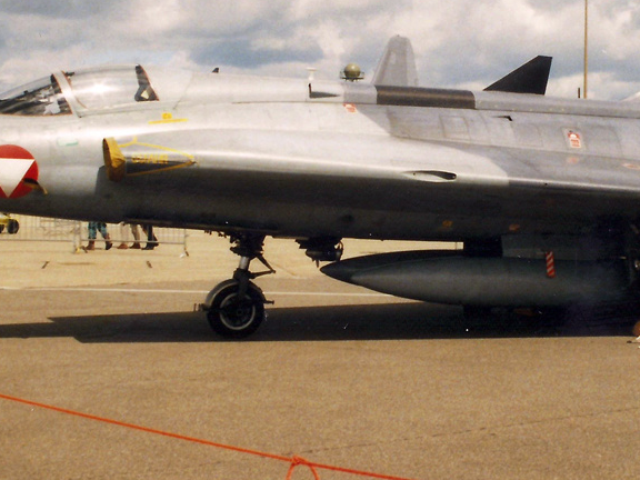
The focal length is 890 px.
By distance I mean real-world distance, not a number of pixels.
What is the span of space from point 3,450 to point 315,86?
574 cm

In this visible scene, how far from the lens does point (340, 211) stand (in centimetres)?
953

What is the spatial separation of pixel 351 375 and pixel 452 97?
418 cm

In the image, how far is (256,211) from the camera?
9.37 metres

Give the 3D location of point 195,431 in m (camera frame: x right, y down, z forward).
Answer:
(-0.78, 1.20, 5.86)

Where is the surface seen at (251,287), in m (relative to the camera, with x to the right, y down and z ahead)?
(-0.72, 0.49, 9.75)

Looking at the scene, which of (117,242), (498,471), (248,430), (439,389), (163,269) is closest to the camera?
(498,471)

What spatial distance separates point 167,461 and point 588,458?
7.88ft

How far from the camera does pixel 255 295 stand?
31.9 feet

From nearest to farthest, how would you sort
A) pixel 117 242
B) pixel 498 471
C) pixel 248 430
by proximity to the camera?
1. pixel 498 471
2. pixel 248 430
3. pixel 117 242

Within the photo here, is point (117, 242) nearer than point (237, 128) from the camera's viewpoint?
No

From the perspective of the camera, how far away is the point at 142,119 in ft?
30.4

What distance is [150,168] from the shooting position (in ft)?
28.8

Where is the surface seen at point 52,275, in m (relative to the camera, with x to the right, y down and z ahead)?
(-4.86, 0.61, 17.03)

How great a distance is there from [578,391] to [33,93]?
6.10m

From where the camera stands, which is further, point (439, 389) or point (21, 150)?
point (21, 150)

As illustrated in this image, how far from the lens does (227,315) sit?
31.6ft

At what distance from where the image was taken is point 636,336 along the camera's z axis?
31.9ft

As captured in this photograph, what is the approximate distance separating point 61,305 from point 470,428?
8.03 metres

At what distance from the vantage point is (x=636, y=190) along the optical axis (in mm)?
9276

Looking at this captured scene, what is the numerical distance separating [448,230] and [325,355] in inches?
90.0

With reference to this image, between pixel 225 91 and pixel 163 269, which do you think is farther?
pixel 163 269

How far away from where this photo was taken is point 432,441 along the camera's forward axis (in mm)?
5556
